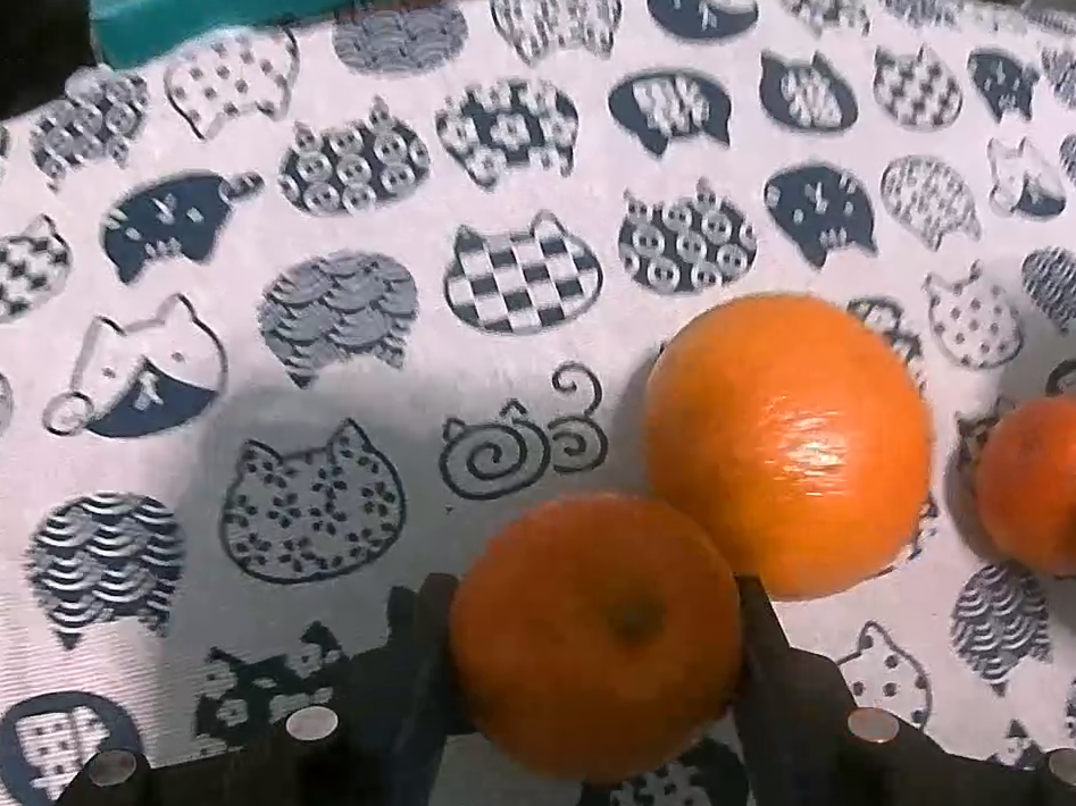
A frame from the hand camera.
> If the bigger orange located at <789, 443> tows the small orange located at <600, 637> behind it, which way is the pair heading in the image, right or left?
right
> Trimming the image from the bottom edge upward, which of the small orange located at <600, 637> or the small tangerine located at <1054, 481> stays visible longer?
the small tangerine
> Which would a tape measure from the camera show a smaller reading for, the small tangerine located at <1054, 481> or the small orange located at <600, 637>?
the small orange
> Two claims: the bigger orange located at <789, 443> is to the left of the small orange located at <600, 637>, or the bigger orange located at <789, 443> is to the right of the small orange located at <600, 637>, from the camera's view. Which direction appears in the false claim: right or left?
left
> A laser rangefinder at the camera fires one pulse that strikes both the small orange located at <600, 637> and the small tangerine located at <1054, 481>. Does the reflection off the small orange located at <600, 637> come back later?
no
